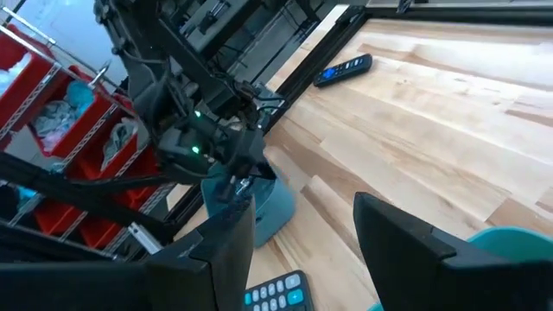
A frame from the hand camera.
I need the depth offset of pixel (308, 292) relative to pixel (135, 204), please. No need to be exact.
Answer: around -196 centimetres
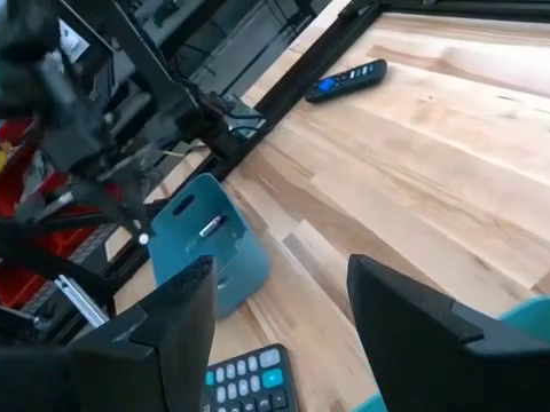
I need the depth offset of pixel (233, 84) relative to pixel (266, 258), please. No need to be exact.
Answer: around 248 centimetres
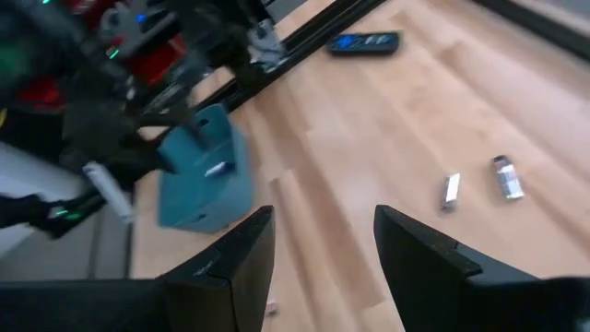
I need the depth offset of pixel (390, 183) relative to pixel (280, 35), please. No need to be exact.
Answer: around -29 centimetres
